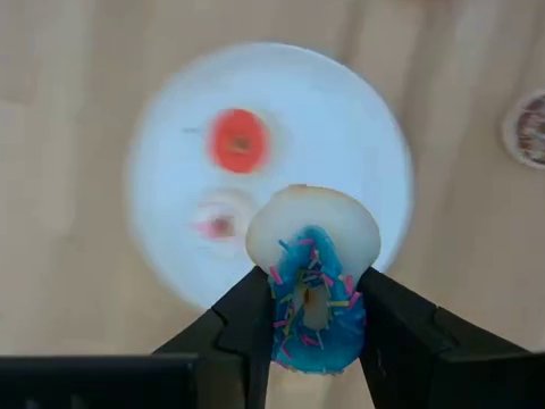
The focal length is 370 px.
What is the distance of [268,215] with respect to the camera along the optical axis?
97 millimetres

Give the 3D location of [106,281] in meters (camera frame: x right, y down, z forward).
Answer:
(-0.141, 0.065, 0.309)

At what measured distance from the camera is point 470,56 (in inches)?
9.68

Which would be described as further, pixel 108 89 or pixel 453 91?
pixel 108 89

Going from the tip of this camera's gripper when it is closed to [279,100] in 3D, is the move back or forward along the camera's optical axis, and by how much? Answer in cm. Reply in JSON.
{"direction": "forward", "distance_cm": 14.9}

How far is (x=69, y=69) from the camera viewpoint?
28.1 centimetres

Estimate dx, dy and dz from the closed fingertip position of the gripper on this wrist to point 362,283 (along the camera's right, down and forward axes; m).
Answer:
(0.012, -0.001, -0.018)

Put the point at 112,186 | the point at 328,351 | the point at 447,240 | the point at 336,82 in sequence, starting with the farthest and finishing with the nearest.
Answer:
1. the point at 112,186
2. the point at 447,240
3. the point at 336,82
4. the point at 328,351

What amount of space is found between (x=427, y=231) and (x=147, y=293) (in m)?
0.228

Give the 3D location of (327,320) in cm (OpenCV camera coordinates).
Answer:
(1.3, 2.8, 8.9)

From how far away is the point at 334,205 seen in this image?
97 millimetres

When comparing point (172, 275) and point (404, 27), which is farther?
point (172, 275)

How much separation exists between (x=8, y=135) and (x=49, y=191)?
0.181 ft

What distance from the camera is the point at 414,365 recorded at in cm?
6.5

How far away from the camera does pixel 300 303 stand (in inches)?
3.56

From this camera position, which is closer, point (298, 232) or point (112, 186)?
point (298, 232)

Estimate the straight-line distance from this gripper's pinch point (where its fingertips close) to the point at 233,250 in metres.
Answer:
0.172

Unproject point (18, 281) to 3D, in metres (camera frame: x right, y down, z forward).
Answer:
(-0.223, 0.067, 0.320)

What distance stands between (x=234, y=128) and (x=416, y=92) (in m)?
0.128

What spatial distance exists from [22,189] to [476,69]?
35.9cm

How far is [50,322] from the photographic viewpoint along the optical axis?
323 millimetres

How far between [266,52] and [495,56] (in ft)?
0.502

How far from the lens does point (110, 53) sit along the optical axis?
27.5cm

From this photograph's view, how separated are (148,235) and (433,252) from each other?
211 millimetres

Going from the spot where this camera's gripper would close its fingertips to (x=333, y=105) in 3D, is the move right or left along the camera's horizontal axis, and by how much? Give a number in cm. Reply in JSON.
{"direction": "right", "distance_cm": 3.1}

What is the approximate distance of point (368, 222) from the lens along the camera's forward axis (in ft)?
0.321

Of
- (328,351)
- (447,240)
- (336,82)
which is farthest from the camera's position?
(447,240)
